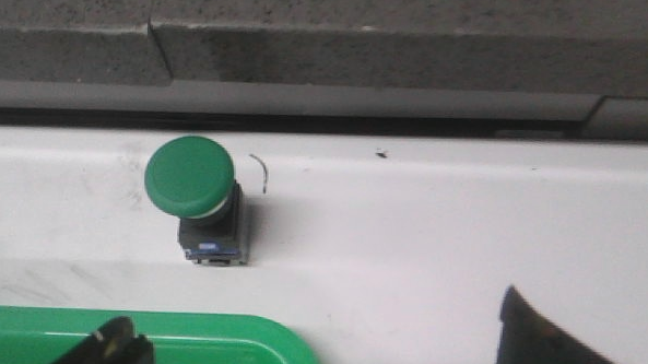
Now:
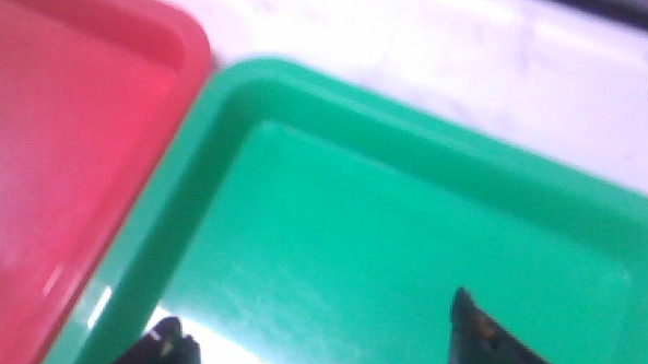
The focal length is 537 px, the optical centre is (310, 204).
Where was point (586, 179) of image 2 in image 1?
[179, 324]
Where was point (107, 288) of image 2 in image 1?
out of view
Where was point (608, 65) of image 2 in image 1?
hidden
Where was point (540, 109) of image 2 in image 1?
[159, 244]
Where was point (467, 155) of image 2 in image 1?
[56, 342]
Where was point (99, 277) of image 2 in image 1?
out of view
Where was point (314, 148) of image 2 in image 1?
out of view
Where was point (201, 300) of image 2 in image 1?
out of view
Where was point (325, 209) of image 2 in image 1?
out of view
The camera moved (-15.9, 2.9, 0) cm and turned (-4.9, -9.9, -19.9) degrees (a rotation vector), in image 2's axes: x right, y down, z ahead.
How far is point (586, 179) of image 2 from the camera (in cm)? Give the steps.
In image 1: (179, 324)
Lens distortion: small
With the camera's turn undone = (179, 324) rotated by (4.9, 9.9, 19.9) degrees = (250, 241)
Disparity in x = 250 − 586 = -336 px
Pixels from centre = 250 − 310 = -60 px
Depth = (focal length × move right − pixels from centre × move ahead) / disparity = (537 × (-15.9) − (-60) × 0) / (-336) = (-8538.3 − 0) / (-336) = -8538.3 / (-336) = 25.4 cm
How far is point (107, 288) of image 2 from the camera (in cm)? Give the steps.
In image 1: out of view, so can't triangulate
Depth ≈ 24.3 cm
